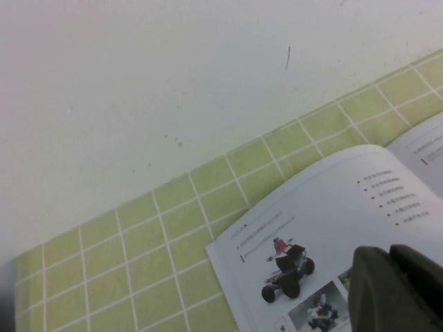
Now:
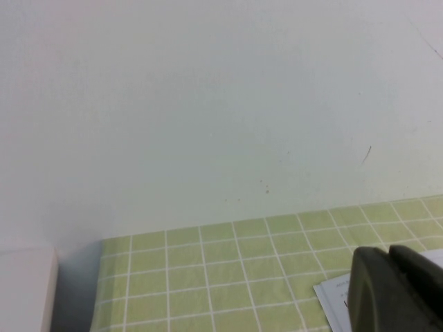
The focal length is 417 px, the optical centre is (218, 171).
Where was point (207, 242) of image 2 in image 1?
[127, 229]
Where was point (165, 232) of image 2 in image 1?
[79, 228]
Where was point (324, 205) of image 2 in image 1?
[257, 133]
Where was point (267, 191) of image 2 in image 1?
[179, 146]
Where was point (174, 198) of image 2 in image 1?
[68, 193]
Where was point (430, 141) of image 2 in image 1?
[365, 11]
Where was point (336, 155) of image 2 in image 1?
[246, 75]
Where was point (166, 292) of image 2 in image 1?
[86, 316]
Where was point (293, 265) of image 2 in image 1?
[227, 234]
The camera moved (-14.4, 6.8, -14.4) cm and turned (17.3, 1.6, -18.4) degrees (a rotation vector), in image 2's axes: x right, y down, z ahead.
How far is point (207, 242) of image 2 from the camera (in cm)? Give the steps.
Same point in image 1: (127, 229)
Lens distortion: small
Corrected for the turn = (127, 229) rotated by (-17.3, -1.6, 18.4) degrees = (71, 328)
Parallax in x = 71 - 207 = -136 px
Pixels from centre = 71 - 218 = -147 px
Depth = (focal length * move right - pixels from centre * move ahead) / parallax = (417 * (-14.4) - (-147) * (-14.4)) / (-136) = (-6004.8 - 2116.8) / (-136) = -8121.6 / (-136) = 59.7 cm
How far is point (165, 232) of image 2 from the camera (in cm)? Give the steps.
Same point in image 1: (79, 228)
Lens distortion: small
Corrected for the turn = (79, 228) rotated by (-17.3, -1.6, 18.4) degrees = (22, 310)
Parallax in x = 22 - 165 = -143 px
Pixels from centre = 22 - 218 = -196 px
Depth = (focal length * move right - pixels from centre * move ahead) / parallax = (417 * (-14.4) - (-196) * (-14.4)) / (-143) = (-6004.8 - 2822.4) / (-143) = -8827.2 / (-143) = 61.7 cm
